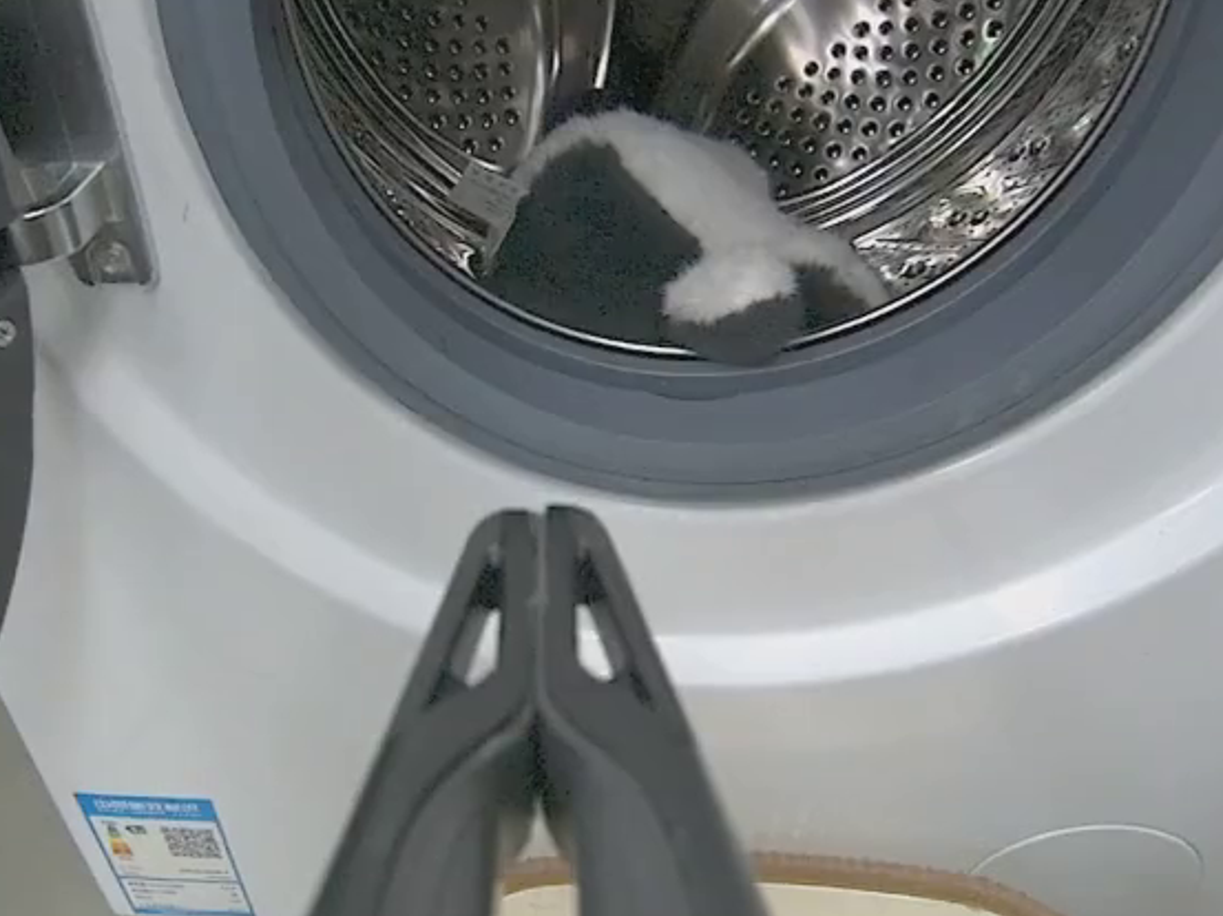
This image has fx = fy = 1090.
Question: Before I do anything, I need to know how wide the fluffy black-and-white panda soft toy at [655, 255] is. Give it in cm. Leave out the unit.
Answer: 17.2

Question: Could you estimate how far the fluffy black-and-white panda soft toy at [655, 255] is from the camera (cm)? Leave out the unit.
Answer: 50.6

